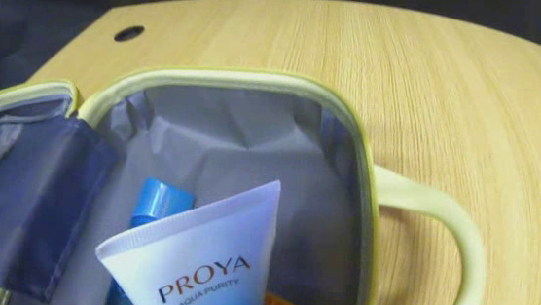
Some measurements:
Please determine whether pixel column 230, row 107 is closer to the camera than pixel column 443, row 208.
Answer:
no
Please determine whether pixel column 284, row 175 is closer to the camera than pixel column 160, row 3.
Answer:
yes
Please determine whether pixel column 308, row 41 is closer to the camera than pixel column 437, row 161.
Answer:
no
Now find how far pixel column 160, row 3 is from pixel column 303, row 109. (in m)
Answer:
0.452
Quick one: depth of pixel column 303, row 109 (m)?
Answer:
0.232
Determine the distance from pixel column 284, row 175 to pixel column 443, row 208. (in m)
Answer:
0.125
